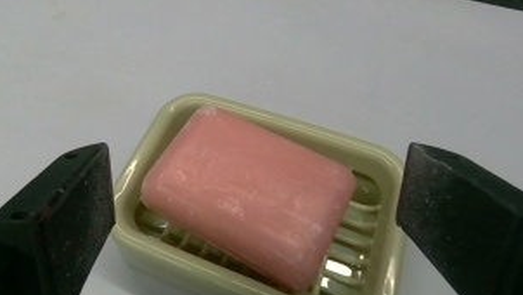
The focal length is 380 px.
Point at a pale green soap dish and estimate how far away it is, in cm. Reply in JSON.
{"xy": [369, 288], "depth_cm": 14.4}
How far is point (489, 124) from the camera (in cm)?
21.6
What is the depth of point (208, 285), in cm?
14.8
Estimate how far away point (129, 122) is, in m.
0.223
